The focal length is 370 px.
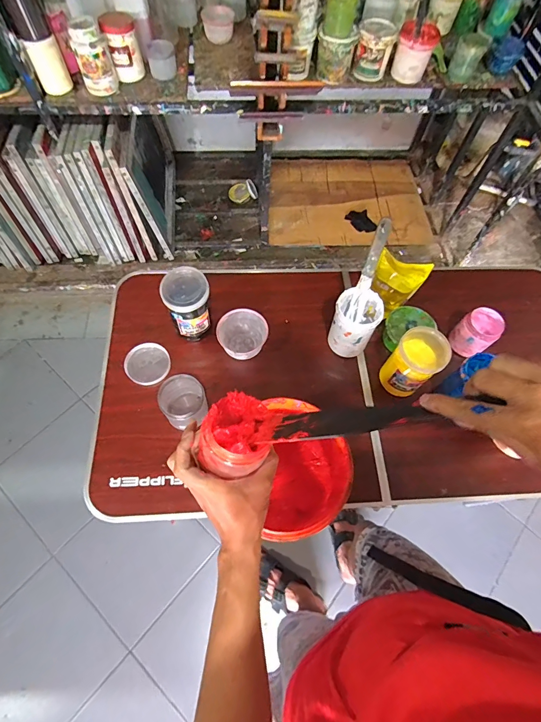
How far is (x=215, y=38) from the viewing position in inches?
50.76

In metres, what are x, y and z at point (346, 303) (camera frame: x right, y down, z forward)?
(0.167, -0.126, 0.810)

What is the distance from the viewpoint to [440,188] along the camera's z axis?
5.949 feet

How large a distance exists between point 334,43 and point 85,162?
88.2 centimetres

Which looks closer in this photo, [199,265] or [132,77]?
[132,77]

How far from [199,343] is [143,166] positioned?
1.069 m

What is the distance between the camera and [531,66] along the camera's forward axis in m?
1.245

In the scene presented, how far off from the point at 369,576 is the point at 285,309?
60.8cm

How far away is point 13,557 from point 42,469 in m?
0.293

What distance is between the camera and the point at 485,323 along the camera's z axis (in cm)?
86.9

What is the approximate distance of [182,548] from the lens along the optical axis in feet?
4.190

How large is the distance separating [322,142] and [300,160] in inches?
6.45

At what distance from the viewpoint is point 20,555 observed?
49.83 inches

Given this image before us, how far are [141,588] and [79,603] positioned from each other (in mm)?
205

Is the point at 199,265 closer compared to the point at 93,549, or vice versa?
the point at 93,549

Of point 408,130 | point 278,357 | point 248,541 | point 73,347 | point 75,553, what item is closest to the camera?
point 248,541

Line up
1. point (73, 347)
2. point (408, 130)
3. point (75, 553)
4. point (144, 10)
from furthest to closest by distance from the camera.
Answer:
point (408, 130), point (73, 347), point (75, 553), point (144, 10)

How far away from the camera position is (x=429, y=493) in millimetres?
765

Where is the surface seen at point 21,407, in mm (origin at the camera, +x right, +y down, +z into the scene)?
(-1022, 191, 1504)

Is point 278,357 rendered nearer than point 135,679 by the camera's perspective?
Yes

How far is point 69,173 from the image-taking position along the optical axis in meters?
1.247

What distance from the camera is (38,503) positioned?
132.9 cm

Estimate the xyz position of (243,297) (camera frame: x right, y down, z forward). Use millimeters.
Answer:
(-69, -160, 932)
